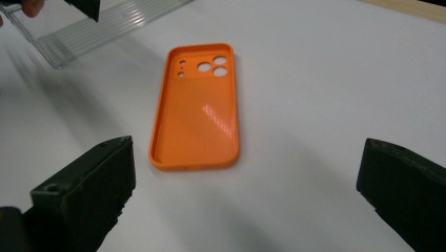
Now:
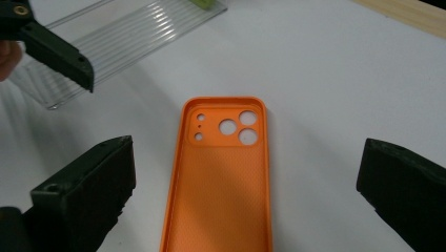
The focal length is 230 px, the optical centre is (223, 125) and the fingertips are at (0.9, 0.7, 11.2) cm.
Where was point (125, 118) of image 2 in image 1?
[121, 70]
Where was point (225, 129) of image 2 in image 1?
[202, 68]
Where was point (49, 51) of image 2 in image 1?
out of view
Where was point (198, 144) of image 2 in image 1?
[180, 78]
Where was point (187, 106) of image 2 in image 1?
[171, 53]
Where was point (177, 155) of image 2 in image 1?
[163, 84]
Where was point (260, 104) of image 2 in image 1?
[229, 48]
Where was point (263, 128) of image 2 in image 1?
[231, 64]
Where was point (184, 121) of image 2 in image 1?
[169, 64]
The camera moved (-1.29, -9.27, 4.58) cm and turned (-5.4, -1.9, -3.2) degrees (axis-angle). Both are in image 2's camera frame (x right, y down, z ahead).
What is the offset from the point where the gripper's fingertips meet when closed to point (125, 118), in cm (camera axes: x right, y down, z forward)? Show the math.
Match in image 1: (121, 70)
Lens distortion: small
Corrected for the turn = (121, 70) rotated by (5.4, 1.9, 3.2) degrees = (131, 42)
Parallax in y = 42 - 118 = -76 px
Pixels from centre = 42 - 125 = -83 px
Depth = (focal length * move down - pixels from centre * move ahead) / parallax = (230 * (-9.27) - (-83) * 4.58) / (-76) = (-2132.1 - (-380.14)) / (-76) = -1751.96 / (-76) = 23.1 cm
Right of the camera = (x - centre x) * depth / focal length = (125 - 223) * 23.1 / 230 = -9.8 cm
Down from the camera = (y - centre y) * depth / focal length = (118 - 125) * 23.1 / 230 = -0.7 cm
Offset = (right, down, depth) - fingertips = (-9.8, -0.7, 23.1) - (0.9, 0.7, 11.2) = (-10.7, -1.4, 11.9) cm
Between the fingers? no
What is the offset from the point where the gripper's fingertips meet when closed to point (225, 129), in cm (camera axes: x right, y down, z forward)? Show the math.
Match in image 1: (202, 68)
Lens distortion: small
Corrected for the turn = (202, 68) rotated by (5.4, 1.9, 3.2) degrees = (213, 44)
Parallax in y = 44 - 129 = -85 px
Pixels from centre = 44 - 125 = -81 px
Depth = (focal length * move down - pixels from centre * move ahead) / parallax = (230 * (-9.27) - (-81) * 4.58) / (-85) = (-2132.1 - (-370.98)) / (-85) = -1761.12 / (-85) = 20.7 cm
Right of the camera = (x - centre x) * depth / focal length = (225 - 223) * 20.7 / 230 = 0.2 cm
Down from the camera = (y - centre y) * depth / focal length = (129 - 125) * 20.7 / 230 = 0.4 cm
Offset = (right, down, depth) - fingertips = (0.2, 0.4, 20.7) - (0.9, 0.7, 11.2) = (-0.7, -0.3, 9.5) cm
Between the fingers? no
